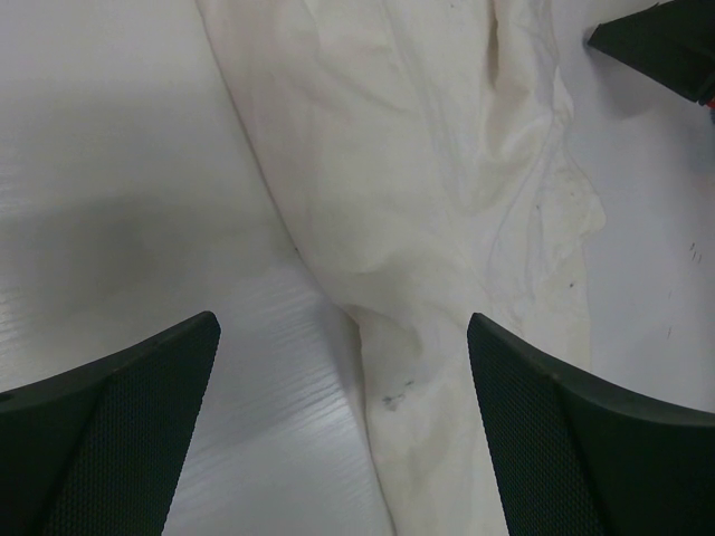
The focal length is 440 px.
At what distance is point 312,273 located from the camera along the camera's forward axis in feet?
0.67

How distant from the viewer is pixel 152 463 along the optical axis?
0.10 metres

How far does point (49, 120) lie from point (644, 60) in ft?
1.10

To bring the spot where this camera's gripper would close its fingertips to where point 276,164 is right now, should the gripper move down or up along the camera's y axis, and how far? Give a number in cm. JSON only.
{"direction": "up", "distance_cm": 6.4}

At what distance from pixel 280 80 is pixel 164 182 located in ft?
0.22

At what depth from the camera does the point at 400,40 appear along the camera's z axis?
21.6 cm

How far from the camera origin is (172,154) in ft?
0.56

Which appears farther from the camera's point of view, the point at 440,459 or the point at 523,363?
the point at 440,459

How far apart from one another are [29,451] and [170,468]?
5.4cm

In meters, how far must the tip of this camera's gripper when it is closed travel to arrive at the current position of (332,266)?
0.06

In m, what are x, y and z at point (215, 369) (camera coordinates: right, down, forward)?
(-0.060, 0.041, 0.184)

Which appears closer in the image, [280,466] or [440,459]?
[280,466]

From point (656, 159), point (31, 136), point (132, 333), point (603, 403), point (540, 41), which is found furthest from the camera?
point (656, 159)

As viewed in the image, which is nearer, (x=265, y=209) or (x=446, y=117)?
(x=265, y=209)

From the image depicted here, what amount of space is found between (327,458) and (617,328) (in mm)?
271

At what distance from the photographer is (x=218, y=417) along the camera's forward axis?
0.19 m

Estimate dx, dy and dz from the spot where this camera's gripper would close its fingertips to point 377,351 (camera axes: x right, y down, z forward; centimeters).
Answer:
(1.6, 2.4, 7.8)

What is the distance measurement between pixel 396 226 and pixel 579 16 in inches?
8.64

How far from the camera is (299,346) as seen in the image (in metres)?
0.20

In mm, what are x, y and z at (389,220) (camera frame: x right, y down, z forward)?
(16, -26, 220)

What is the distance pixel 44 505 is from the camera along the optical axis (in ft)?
0.23

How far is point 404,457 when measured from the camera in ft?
0.80

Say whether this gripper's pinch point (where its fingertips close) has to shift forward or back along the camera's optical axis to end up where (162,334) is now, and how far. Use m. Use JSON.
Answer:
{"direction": "back", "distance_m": 0.028}

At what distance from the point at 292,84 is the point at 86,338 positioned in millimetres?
133

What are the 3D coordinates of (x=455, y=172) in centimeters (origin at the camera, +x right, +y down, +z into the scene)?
(5.4, -5.5, 24.3)

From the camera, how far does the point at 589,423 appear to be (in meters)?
0.07

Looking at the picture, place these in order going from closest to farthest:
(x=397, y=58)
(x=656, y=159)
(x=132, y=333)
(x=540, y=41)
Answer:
(x=132, y=333), (x=397, y=58), (x=540, y=41), (x=656, y=159)
